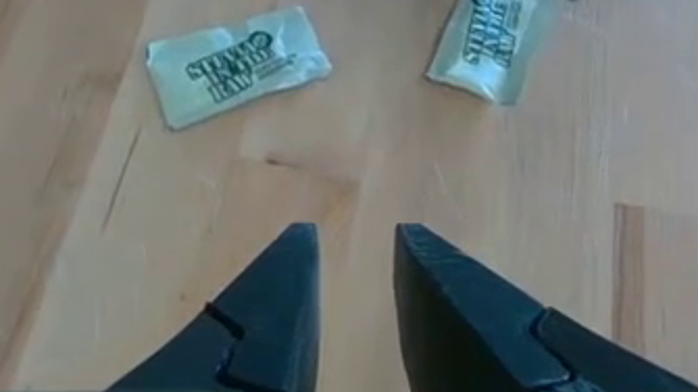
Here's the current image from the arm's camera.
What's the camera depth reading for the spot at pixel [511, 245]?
23.0 centimetres

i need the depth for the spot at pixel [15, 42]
23.3 centimetres

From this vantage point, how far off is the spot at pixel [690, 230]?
24.0 centimetres

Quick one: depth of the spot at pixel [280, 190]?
22.6 centimetres

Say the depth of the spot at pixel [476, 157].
23.9 centimetres

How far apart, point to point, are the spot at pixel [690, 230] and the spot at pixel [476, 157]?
7.7 centimetres

